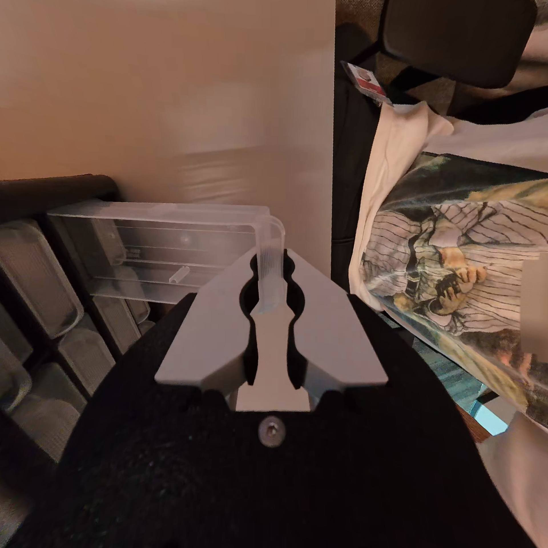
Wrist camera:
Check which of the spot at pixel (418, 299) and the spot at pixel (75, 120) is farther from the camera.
spot at pixel (418, 299)

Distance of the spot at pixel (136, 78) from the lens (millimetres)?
196

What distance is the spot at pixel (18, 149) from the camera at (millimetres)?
192

